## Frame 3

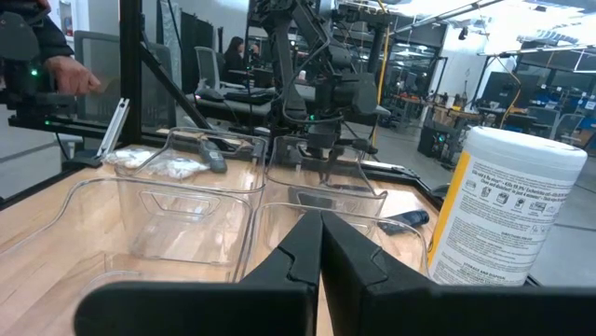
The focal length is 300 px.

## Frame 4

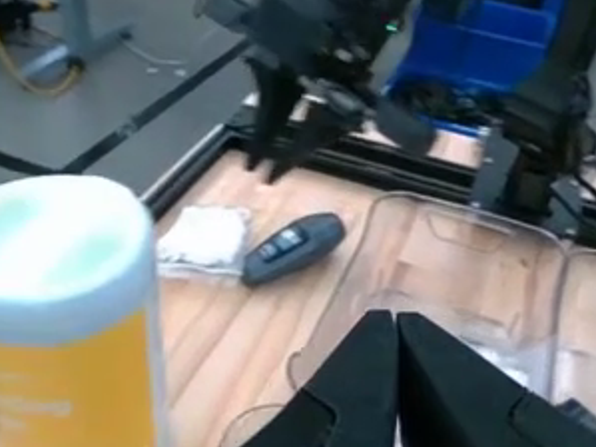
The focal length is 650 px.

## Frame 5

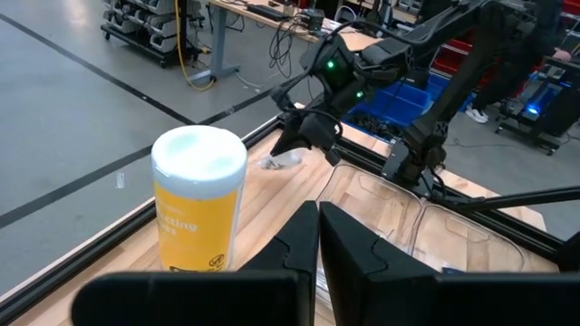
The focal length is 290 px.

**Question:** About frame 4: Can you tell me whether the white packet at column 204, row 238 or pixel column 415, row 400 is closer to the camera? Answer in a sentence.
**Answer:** It's pixel column 415, row 400.

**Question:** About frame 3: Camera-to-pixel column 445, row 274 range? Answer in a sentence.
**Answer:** I'd estimate 35.3 cm.

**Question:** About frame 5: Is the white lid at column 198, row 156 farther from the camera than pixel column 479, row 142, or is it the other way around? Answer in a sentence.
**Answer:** The more distant is pixel column 479, row 142.

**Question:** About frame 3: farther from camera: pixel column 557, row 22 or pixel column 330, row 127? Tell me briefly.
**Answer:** Pixel column 557, row 22, by depth.

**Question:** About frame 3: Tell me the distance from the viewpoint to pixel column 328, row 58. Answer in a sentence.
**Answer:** It's about 59.0 cm away.

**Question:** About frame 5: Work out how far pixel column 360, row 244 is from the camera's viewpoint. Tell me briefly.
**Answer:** 7.1 cm or so.

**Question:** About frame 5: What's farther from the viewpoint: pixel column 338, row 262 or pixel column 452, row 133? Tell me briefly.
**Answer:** Pixel column 452, row 133, I'd say.

